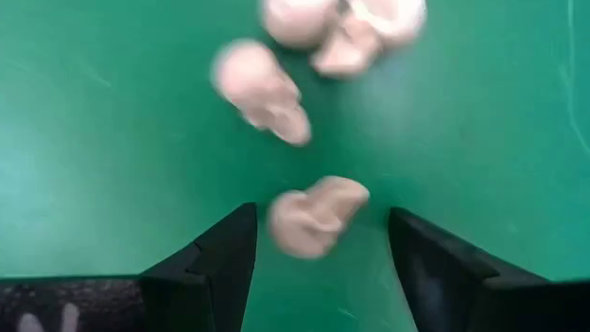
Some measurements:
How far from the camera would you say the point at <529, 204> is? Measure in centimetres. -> about 11 cm
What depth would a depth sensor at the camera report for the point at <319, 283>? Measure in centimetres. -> about 11 cm
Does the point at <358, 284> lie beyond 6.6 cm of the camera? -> yes
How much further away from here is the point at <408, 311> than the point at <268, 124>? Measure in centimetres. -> about 2 cm
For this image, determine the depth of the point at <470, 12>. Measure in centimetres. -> about 10 cm
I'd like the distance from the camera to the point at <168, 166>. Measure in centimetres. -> about 11 cm
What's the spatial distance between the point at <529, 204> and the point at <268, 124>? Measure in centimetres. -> about 10 cm
